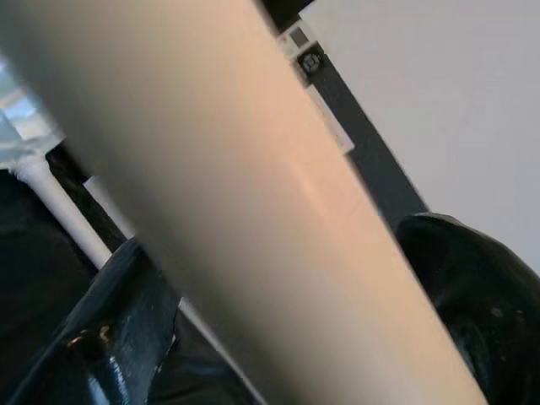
I want to know how far pixel (462, 314) is from the camera. I need it in centimeters. Leave out the unit.

6.9

What is the distance between the camera and pixel (154, 366) (centimeters)? Leave out the unit.

7.3

Is pixel (120, 270) at less than 9 cm from the camera?

yes

How much is the distance from pixel (120, 270) to pixel (461, 283) (centimeters)? Leave out the unit.

7.0

